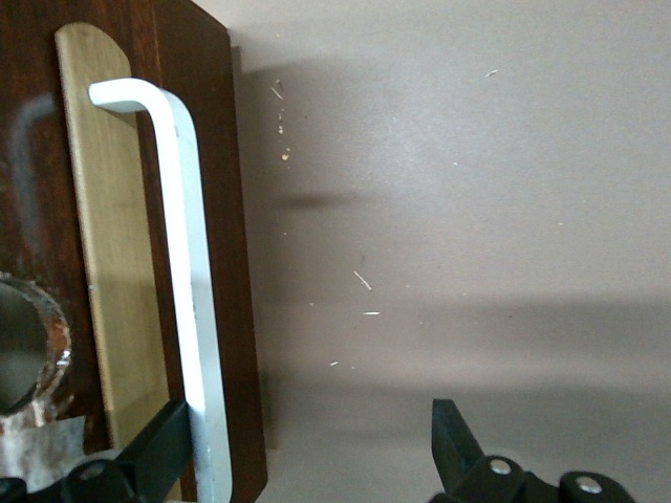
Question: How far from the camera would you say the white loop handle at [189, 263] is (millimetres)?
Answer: 142 millimeters

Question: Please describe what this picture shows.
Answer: A white handle is mounted over a pale wooden strip on a dark brown panel with a round hole, beside a plain greyish surface scattered with small bits of debris, with black gripper fingers at the lower edge.

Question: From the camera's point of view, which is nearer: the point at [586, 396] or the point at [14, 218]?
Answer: the point at [14, 218]

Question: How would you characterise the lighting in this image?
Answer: The lighting is fairly dim and soft, with blurred shadows.

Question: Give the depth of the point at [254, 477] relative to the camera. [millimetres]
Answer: 286 millimeters

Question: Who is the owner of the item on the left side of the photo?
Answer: The photo cannot show that.

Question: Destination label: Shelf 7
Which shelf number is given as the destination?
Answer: Shelf 7.

